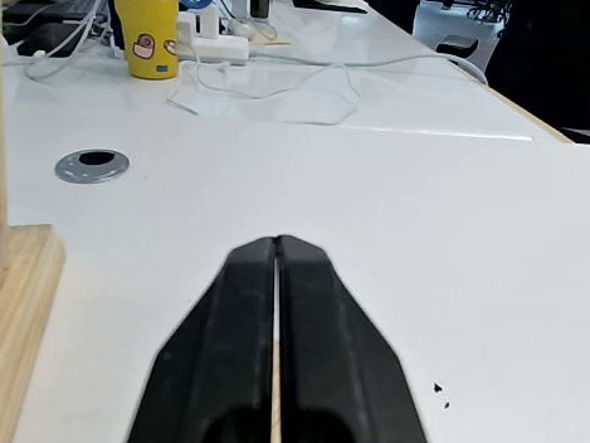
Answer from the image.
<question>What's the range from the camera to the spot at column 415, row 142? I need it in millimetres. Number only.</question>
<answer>443</answer>
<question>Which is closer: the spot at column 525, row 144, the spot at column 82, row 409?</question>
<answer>spot at column 82, row 409</answer>
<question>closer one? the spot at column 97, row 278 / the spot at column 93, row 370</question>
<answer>spot at column 93, row 370</answer>
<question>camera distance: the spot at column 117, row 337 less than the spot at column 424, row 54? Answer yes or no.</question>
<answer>Yes.</answer>
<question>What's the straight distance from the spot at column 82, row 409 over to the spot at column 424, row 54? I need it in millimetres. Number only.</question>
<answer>881</answer>
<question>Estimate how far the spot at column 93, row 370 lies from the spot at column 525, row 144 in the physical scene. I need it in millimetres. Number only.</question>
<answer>497</answer>
